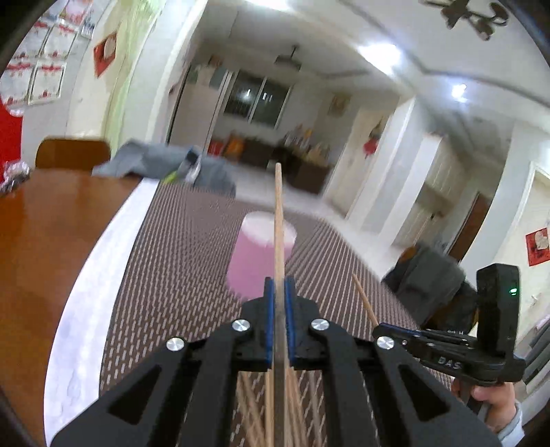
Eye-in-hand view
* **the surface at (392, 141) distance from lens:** 2.47 metres
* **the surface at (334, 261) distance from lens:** 0.48 metres
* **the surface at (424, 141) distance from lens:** 2.44 metres
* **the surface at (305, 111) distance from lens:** 4.12 metres
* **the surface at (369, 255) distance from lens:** 2.42 metres
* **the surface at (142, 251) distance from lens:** 0.28 metres
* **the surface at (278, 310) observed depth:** 0.10 metres
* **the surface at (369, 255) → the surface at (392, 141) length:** 1.63 metres
